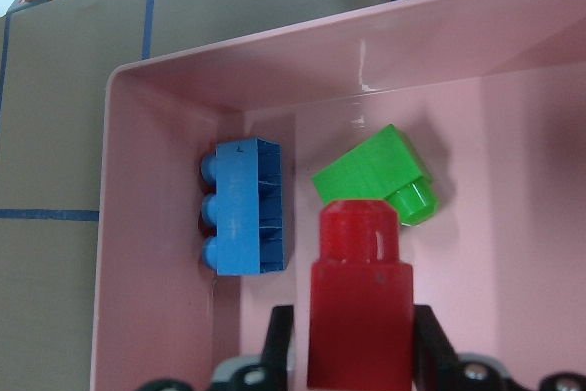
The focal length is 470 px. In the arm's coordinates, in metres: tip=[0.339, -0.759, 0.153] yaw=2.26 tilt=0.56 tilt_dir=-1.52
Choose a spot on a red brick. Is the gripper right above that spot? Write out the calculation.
Red brick: at (359, 294)
Spot straight below the gripper: (350, 332)
Error right in the picture ≈ 0.013 m
Error up in the picture ≈ 0.014 m
Picture right, in the arm's axes = (cos(yaw), sin(yaw)) = (cos(2.26), sin(2.26)) = (-0.636, 0.772)
Picture up, in the arm's axes = (-sin(yaw), cos(yaw)) = (-0.772, -0.636)
Move = error right × picture right + error up × picture up = 0.013 × (-0.636, 0.772) + 0.014 × (-0.772, -0.636) = (-0.019, 0.001) m
New position = tip + move = (0.339, -0.759) + (-0.019, 0.001) = (0.320, -0.758) m
Length of the move = √((-0.019)² + 0.001²) = 0.019 m
Lined up (within 0.02 m)? 0.019 < 0.02, so yes
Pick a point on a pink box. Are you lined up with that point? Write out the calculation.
Pink box: at (475, 35)
Spot straight below the gripper: (350, 332)
Error right in the picture ≈ 0.041 m
Error up in the picture ≈ 0.139 m
Picture right, in the arm's axes = (cos(yaw), sin(yaw)) = (cos(2.26), sin(2.26)) = (-0.636, 0.772)
Picture up, in the arm's axes = (-sin(yaw), cos(yaw)) = (-0.772, -0.636)
Move = error right × picture right + error up × picture up = 0.041 × (-0.636, 0.772) + 0.139 × (-0.772, -0.636) = (-0.133, -0.057) m
New position = tip + move = (0.339, -0.759) + (-0.133, -0.057) = (0.206, -0.816) m
Length of the move = √((-0.133)² + (-0.057)²) = 0.145 m
Lined up (within 0.02 m)? 0.145 ≥ 0.02, so no
